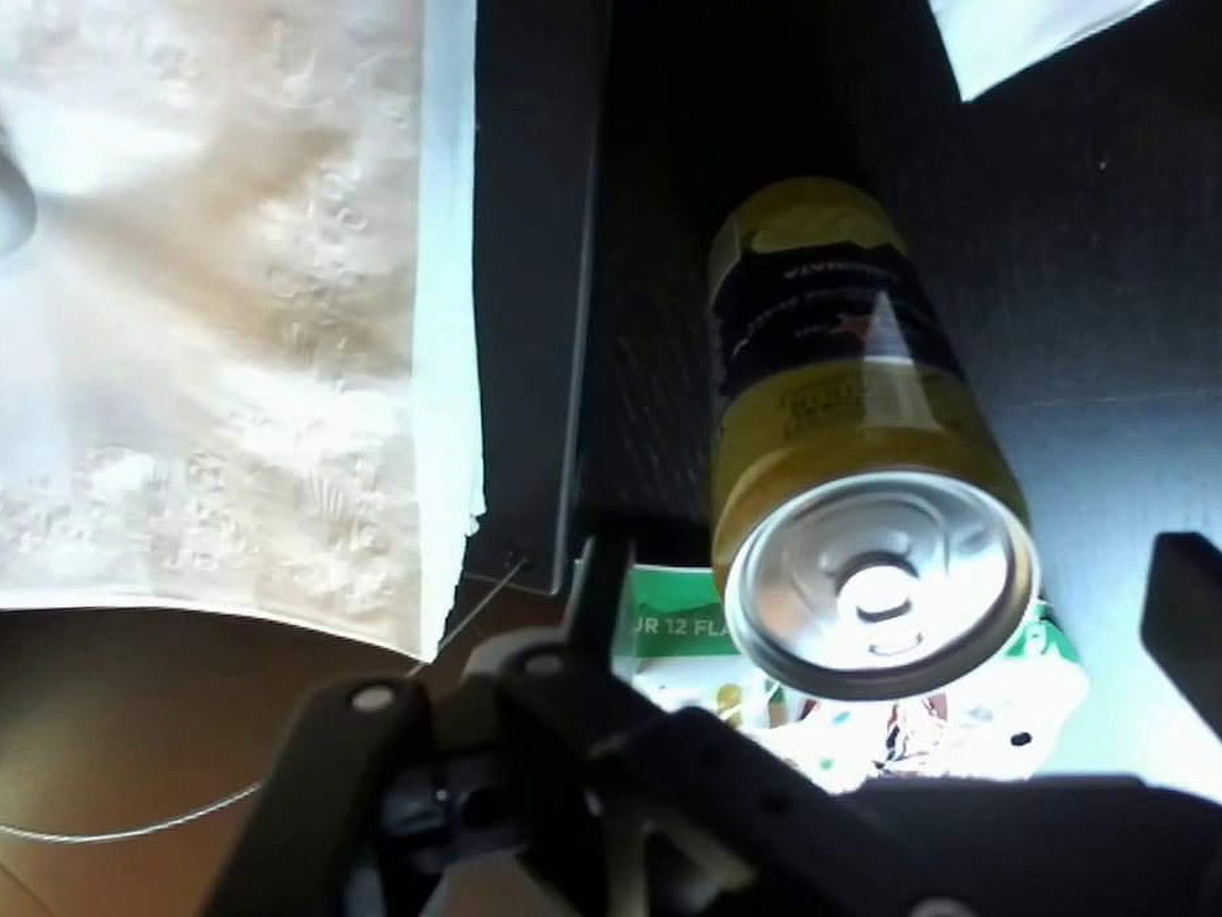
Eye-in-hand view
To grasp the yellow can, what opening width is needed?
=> 0.050 m
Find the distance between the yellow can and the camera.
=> 0.160 m
